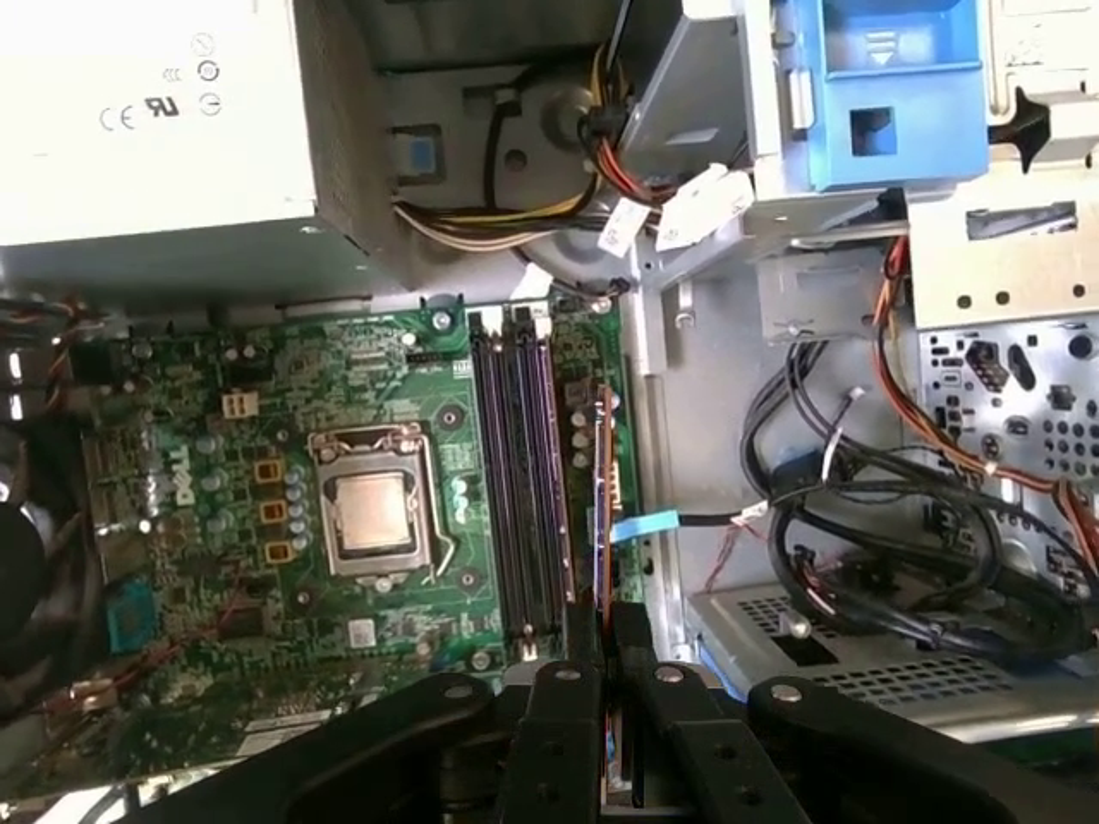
### Before I do anything, I need to know how wide the CPU socket is.
Approximately 2.0 inches

### dist the motherboard @ (303, 548) to the CPU socket @ (375, 471)?
Approximately 1.8 inches

